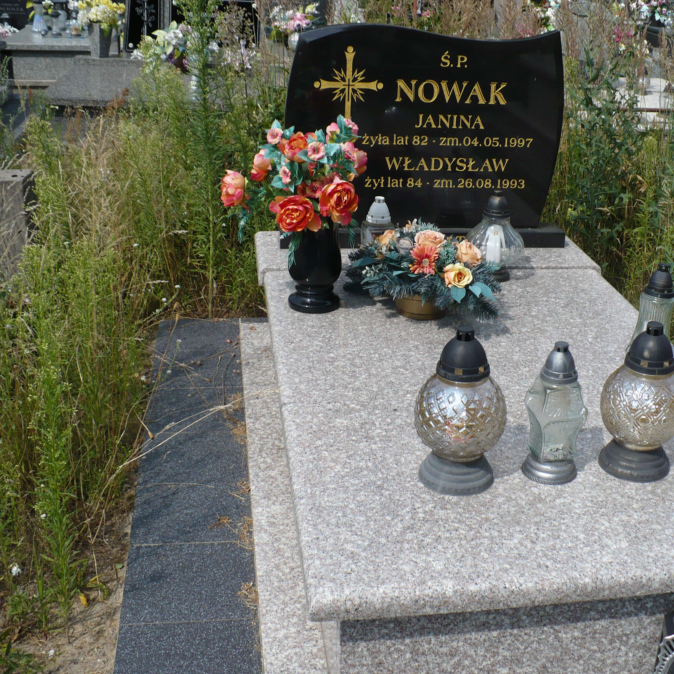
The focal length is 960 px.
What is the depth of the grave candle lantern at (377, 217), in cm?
312.1
